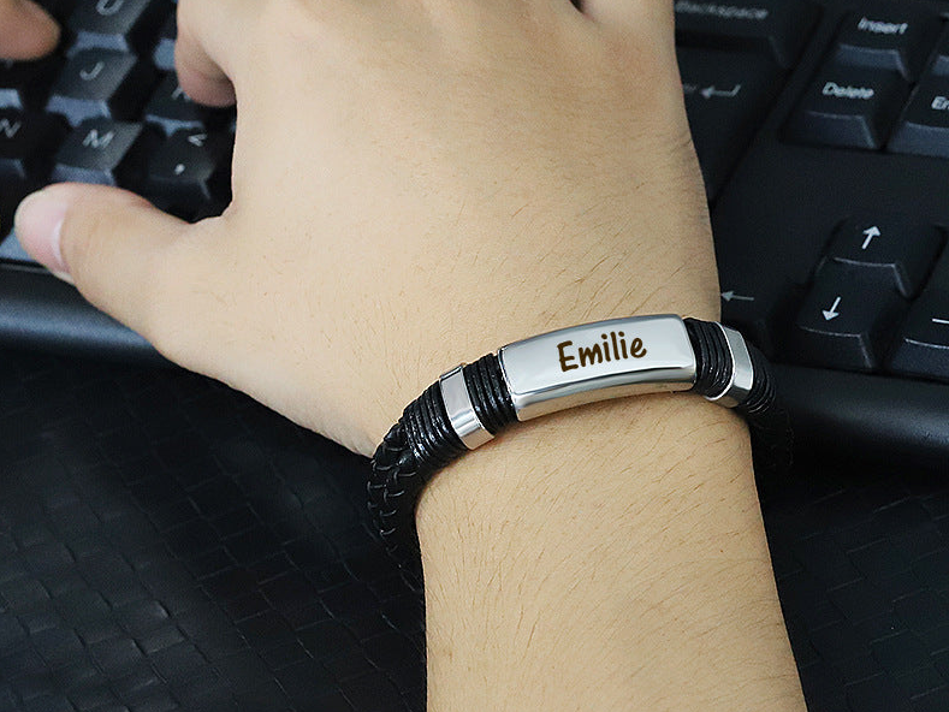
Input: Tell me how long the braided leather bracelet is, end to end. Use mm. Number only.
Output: 67
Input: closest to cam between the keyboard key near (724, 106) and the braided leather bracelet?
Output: braided leather bracelet
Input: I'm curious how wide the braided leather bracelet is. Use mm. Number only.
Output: 13
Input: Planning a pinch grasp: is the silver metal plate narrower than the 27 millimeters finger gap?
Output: yes
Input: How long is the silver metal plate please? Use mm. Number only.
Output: 32
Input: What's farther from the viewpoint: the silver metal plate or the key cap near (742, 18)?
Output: key cap
